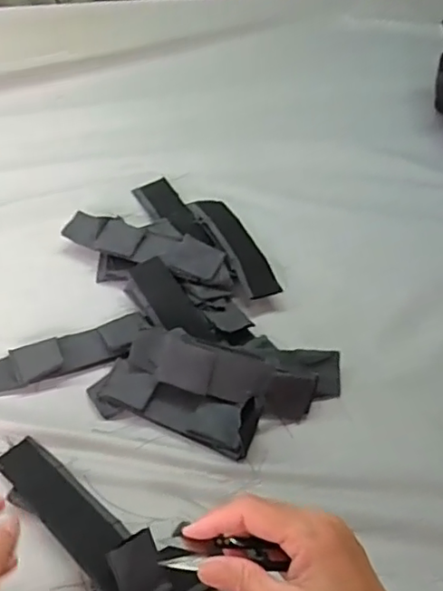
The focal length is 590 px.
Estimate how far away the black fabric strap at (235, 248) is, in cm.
70.7
